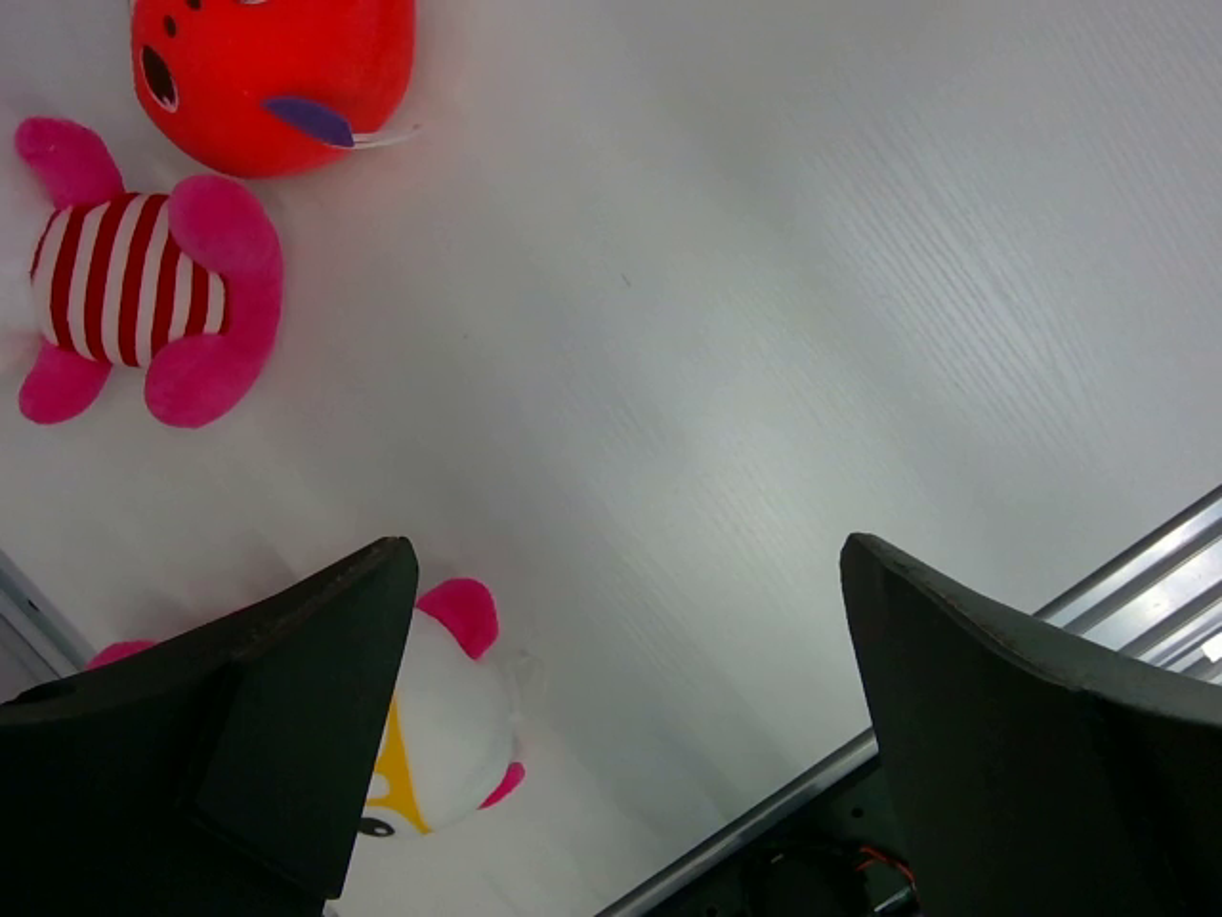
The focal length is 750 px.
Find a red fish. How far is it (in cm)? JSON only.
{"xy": [264, 86], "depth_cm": 27.9}
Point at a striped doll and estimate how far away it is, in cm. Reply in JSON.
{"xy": [163, 285], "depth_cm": 31.7}
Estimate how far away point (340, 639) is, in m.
0.11
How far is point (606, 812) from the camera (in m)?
0.42
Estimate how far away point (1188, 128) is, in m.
0.36
